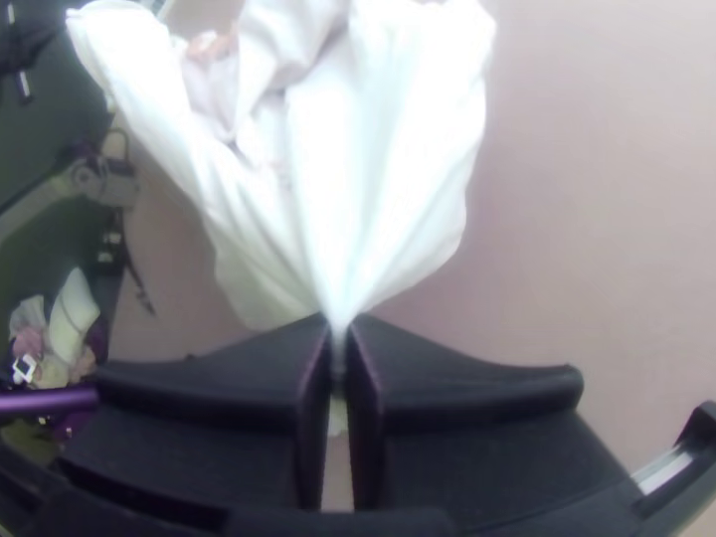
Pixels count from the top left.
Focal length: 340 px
Operator: depth of pixel [349, 501]
(A) 38.1 cm (B) 55.5 cm (C) 26.1 cm
Robot: (C)
Operator: Which is closer to the camera if you compare pixel [626, 141] and pixel [73, 305]?
(A) pixel [73, 305] (B) pixel [626, 141]
Robot: (B)
Operator: Estimate depth: pixel [333, 481].
(A) 26.9 cm (B) 53.8 cm (C) 76.0 cm (D) 38.0 cm
Robot: (A)
Operator: Relative to the camera, is pixel [509, 18] farther off than pixel [60, 330]?
(A) Yes (B) No
Robot: (B)
Operator: How far into the scene is pixel [101, 266], counting from the camera?
(A) 179.6 cm (B) 380.7 cm
Robot: (A)
Operator: How far is pixel [626, 141] away from pixel [60, 330]?
(A) 244.0 cm (B) 373.5 cm
Robot: (A)
Operator: Taking depth into account, what's the distance between pixel [509, 18] and pixel [73, 305]?
(A) 228.3 cm (B) 345.4 cm
Robot: (A)
